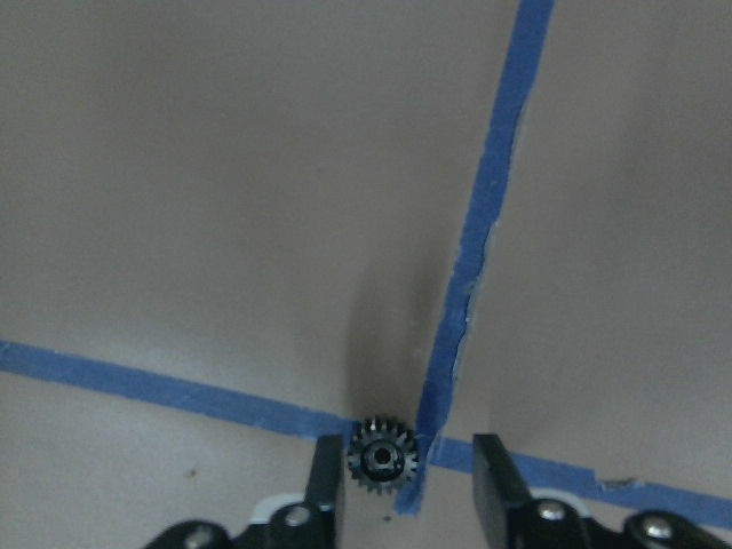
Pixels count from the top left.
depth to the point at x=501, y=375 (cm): 16.7
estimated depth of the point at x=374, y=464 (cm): 16.3
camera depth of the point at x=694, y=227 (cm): 16.2
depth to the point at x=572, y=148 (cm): 16.1
